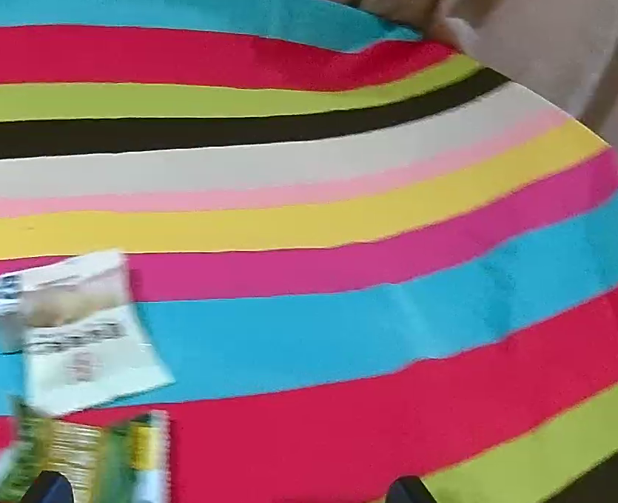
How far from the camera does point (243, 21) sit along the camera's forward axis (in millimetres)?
443

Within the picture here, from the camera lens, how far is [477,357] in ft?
0.89

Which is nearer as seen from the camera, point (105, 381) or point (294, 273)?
point (105, 381)

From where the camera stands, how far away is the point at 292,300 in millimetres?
268

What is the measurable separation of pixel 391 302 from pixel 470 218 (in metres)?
0.11

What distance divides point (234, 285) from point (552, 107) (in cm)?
36.2

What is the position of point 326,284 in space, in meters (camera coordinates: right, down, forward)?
(0.011, 0.020, 0.291)

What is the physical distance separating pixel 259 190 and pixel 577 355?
266mm

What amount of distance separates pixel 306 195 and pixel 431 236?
0.331 feet

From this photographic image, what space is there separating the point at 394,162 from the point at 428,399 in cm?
22.5

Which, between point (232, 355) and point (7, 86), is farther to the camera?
point (7, 86)

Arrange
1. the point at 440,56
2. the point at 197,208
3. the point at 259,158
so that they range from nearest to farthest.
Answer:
1. the point at 197,208
2. the point at 259,158
3. the point at 440,56

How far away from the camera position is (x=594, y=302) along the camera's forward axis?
30.2 cm

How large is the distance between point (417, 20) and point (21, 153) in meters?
0.46

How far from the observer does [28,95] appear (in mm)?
329

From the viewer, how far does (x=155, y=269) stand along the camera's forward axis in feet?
0.83

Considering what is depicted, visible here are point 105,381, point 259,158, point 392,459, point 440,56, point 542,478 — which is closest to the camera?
point 105,381

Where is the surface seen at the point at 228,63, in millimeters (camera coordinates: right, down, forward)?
(-73, -194, 432)

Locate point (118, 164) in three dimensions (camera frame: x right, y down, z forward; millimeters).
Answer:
(-143, -73, 329)

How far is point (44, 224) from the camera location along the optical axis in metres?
0.25

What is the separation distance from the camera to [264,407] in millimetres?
201

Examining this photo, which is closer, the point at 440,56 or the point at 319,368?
the point at 319,368

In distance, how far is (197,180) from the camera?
0.34 metres
